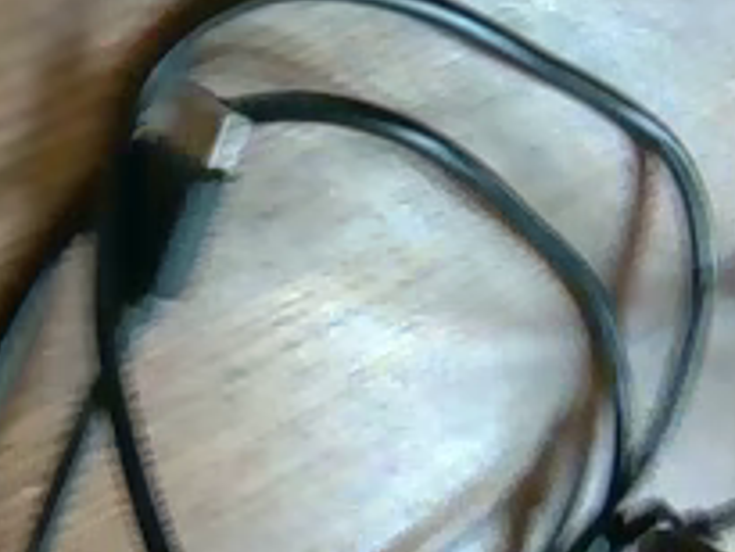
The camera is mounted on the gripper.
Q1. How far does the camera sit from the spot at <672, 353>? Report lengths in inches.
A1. 8.2 in

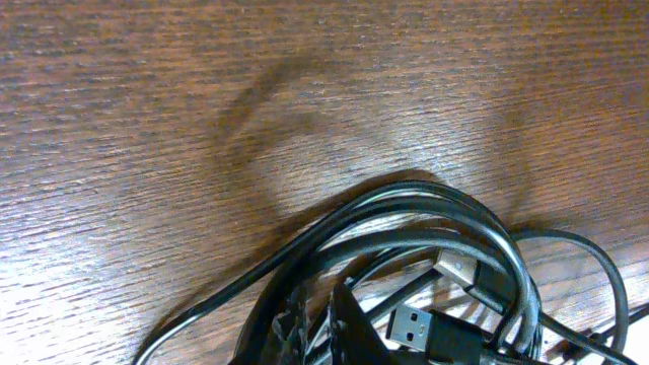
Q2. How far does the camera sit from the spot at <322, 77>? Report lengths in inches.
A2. 3.1 in

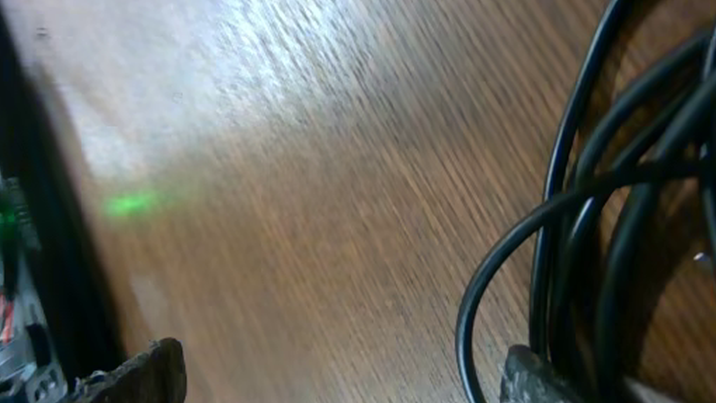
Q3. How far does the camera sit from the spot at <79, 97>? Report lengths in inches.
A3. 9.2 in

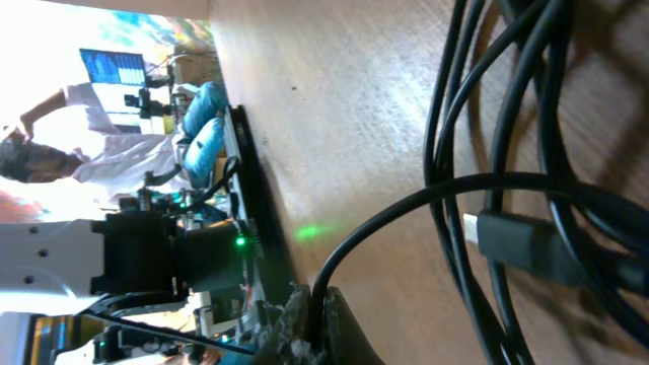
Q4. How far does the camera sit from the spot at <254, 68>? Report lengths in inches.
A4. 14.5 in

